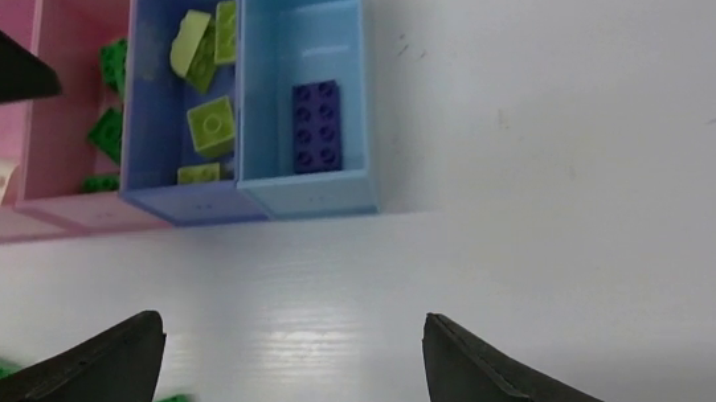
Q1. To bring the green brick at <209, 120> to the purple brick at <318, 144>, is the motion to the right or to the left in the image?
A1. right

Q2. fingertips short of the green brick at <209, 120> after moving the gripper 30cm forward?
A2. no

